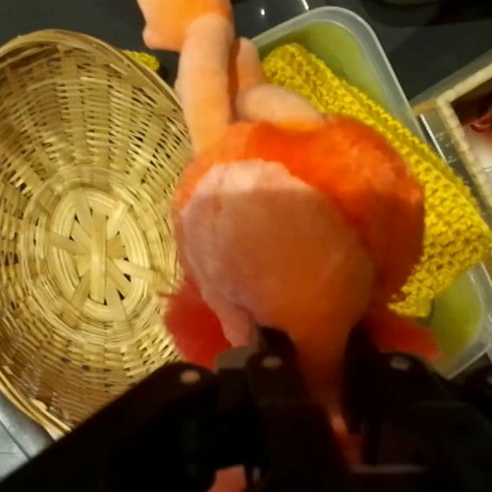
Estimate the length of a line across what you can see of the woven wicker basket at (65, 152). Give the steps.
Real size ≈ 20.5 cm
Edge pixels: (44, 425), (71, 32)
Size in the image = √((71 − 44)² + (425 − 32)²) = 394 px
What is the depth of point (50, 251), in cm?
36.2
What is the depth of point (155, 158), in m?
0.358
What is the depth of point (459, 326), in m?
0.375
